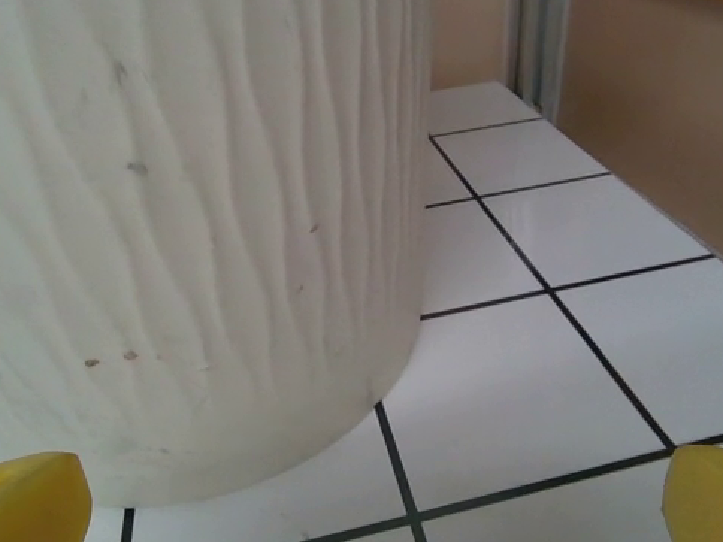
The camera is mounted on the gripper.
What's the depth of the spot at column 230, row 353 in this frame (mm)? 180 mm.
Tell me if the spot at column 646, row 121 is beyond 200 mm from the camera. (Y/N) Y.
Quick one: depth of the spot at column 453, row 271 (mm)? 317 mm.
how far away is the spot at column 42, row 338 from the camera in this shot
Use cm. 15.6 cm.
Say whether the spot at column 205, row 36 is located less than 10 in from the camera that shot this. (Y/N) Y.
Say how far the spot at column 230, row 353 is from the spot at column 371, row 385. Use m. 0.075 m.
